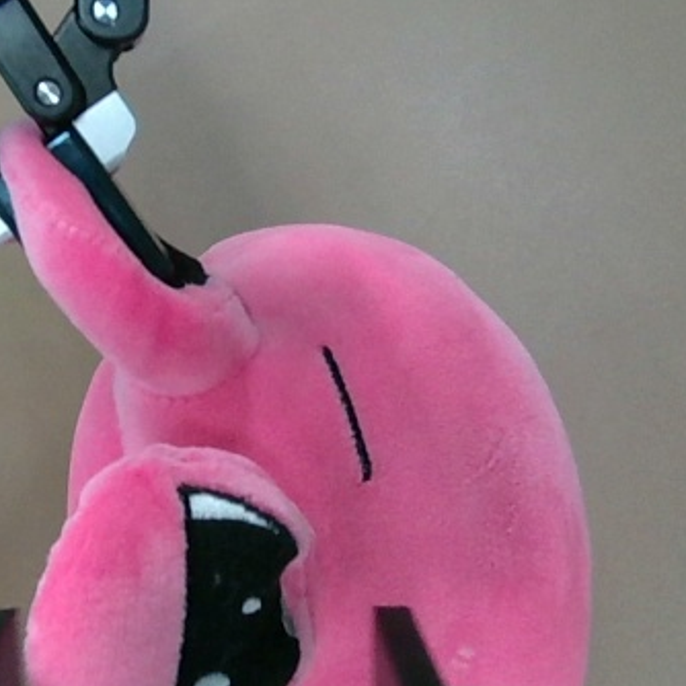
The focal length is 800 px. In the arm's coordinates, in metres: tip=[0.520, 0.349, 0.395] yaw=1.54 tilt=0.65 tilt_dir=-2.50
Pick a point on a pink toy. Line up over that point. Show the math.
Pink toy: pixel (321, 440)
Where the gripper would land: (195, 635)
Offset right in the picture ≈ 0.024 m
Offset up in the picture ≈ 0.043 m
Picture right, in the arm's axes = (cos(yaw), sin(yaw)) = (cos(1.54), sin(1.54)) = (0.031, 1.000)
Picture up, in the arm's axes = (-sin(yaw), cos(yaw)) = (-1.000, 0.031)
Move = offset right × picture right + offset up × picture up = 0.024 × (0.031, 1.000) + 0.043 × (-1.000, 0.031) = (-0.042, 0.025) m
Goal = tip + move = (0.520, 0.349) + (-0.042, 0.025) = (0.478, 0.374) m
Length of the move = √((-0.042)² + 0.025²) = 0.049 m
Lined up before the move (within 0.02 m)? 0.049 ≥ 0.02, so no
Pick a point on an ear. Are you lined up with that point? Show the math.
Ear: pixel (181, 341)
Where the gripper would land: (195, 635)
Offset right in the picture ≈ 0.005 m
Offset up in the picture ≈ 0.059 m
Picture right, in the arm's axes = (cos(yaw), sin(yaw)) = (cos(1.54), sin(1.54)) = (0.031, 1.000)
Picture up, in the arm's axes = (-sin(yaw), cos(yaw)) = (-1.000, 0.031)
Move = offset right × picture right + offset up × picture up = 0.005 × (0.031, 1.000) + 0.059 × (-1.000, 0.031) = (-0.059, 0.007) m
Goal = tip + move = (0.520, 0.349) + (-0.059, 0.007) = (0.461, 0.356) m
Length of the move = √((-0.059)² + 0.007²) = 0.059 m
Lined up (within 0.02 m)? 0.059 ≥ 0.02, so no
